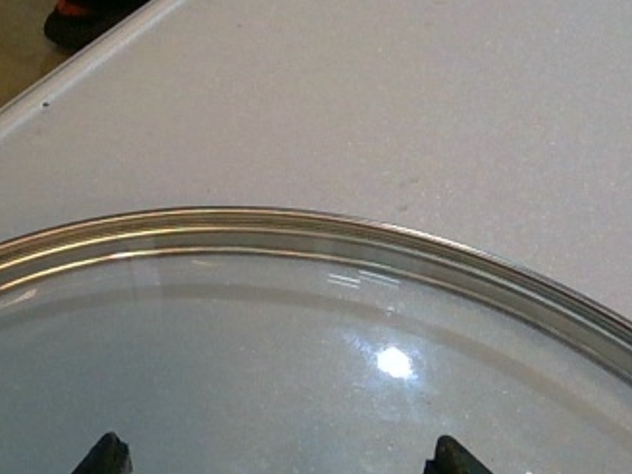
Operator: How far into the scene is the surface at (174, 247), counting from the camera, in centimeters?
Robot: 17.7 cm
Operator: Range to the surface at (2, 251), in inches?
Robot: 6.5 in
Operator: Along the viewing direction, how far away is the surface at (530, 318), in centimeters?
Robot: 17.6 cm
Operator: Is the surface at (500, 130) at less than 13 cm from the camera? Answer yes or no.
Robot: no
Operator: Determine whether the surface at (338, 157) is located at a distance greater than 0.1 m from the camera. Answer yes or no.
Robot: yes
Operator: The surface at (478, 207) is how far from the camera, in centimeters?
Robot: 19.2 cm
